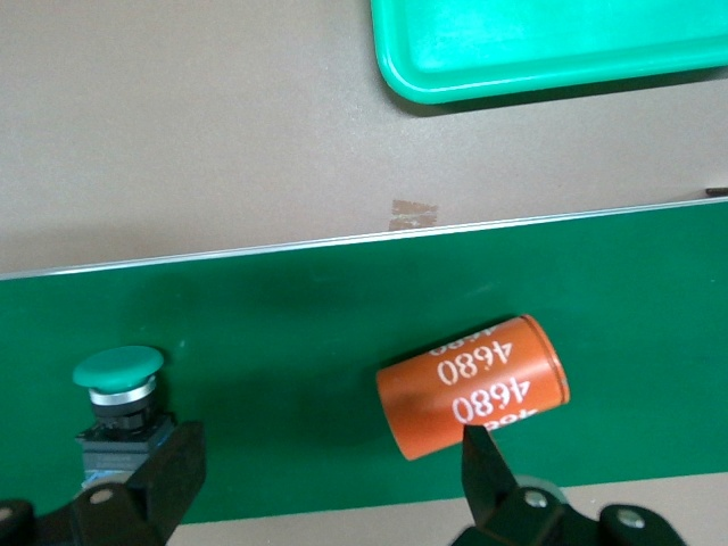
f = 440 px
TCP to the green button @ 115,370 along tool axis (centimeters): 5.0
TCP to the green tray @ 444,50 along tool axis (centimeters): 12.3
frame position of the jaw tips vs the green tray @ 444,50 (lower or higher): lower
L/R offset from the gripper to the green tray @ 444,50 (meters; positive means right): 0.059
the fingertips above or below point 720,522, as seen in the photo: above
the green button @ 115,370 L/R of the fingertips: left
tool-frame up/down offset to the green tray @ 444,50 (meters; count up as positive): 0.183
